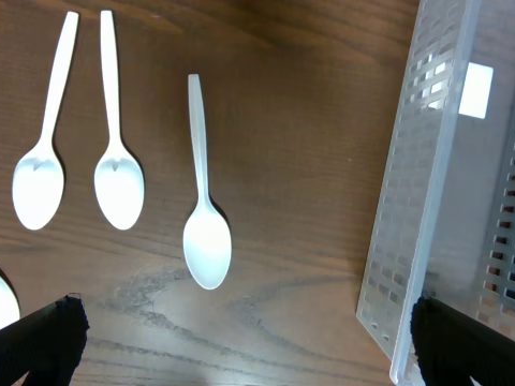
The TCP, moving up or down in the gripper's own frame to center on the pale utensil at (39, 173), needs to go 3 centimetres down.
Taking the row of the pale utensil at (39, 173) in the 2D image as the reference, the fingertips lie below it.
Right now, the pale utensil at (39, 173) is 24 centimetres from the gripper tips.
